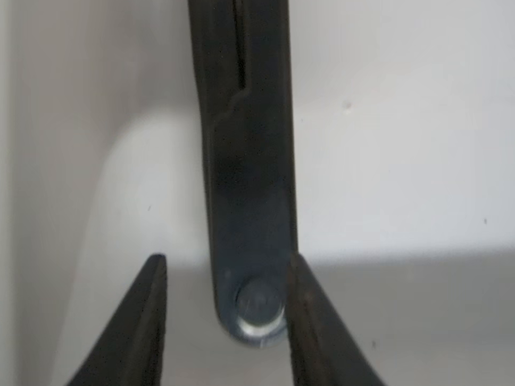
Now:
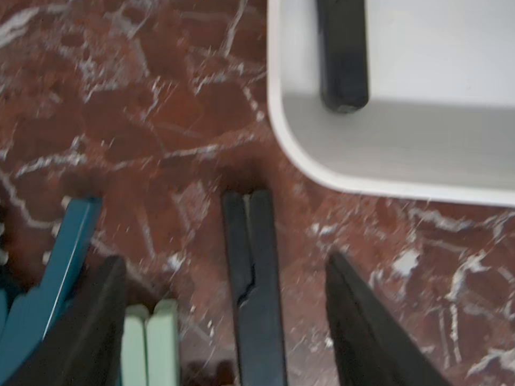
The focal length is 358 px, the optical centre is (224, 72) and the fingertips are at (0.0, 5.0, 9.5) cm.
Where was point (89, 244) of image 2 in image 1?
out of view
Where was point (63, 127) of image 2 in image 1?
out of view
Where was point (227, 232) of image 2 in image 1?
out of view
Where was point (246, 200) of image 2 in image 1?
out of view
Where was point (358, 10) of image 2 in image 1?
[275, 116]
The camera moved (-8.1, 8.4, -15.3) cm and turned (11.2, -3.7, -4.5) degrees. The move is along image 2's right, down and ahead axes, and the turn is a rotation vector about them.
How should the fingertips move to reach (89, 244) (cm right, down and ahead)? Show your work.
Same point in image 1: out of view, so can't triangulate
Depth by eye ≈ 26.8 cm
Right of the camera ≈ -10.1 cm
Down from the camera ≈ 12.1 cm
From the fingertips = (right, down, depth) − fingertips = (-10.1, 12.1, 26.8) − (0.0, 5.0, 9.5) = (-10.1, 7.1, 17.3) cm
Would the fingertips close on that exact spot? no
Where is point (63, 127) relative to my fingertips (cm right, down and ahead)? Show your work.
Same point in image 1: out of view, so can't triangulate
Depth by eye ≈ 28.5 cm
Right of the camera ≈ -12.9 cm
Down from the camera ≈ 4.1 cm
From the fingertips = (right, down, depth) − fingertips = (-12.9, 4.1, 28.5) − (0.0, 5.0, 9.5) = (-12.9, -0.9, 19.0) cm
Would the fingertips close on that exact spot? no
